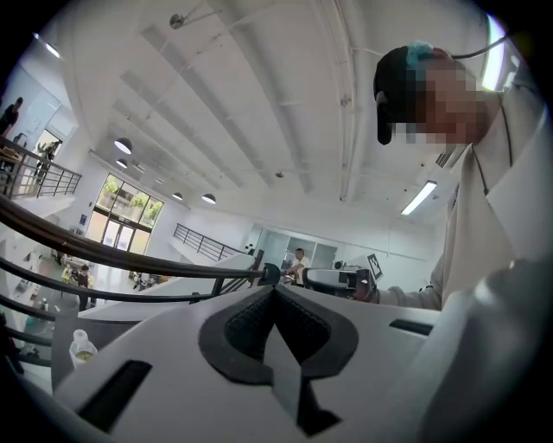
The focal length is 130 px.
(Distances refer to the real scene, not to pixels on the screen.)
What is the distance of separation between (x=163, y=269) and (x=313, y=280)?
0.633 metres

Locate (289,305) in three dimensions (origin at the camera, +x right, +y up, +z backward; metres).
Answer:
(0.010, -0.062, -0.085)

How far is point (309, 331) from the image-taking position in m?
0.065

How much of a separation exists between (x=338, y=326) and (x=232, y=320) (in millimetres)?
56

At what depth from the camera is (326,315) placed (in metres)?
0.062

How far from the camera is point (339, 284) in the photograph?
0.676 feet

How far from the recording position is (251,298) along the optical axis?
0.082 m

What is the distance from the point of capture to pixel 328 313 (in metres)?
0.063

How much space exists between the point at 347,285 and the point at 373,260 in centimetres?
11.2

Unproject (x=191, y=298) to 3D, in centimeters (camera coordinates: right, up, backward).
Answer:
(-50.9, -46.9, -64.0)

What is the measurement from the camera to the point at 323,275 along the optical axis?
0.210m

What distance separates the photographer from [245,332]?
6.9 cm

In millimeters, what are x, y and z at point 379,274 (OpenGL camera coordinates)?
(242, -124, -244)

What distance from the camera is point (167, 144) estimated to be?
268.3 centimetres

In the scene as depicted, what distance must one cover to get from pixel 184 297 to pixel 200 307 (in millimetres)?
827

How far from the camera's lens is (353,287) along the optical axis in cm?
21.3
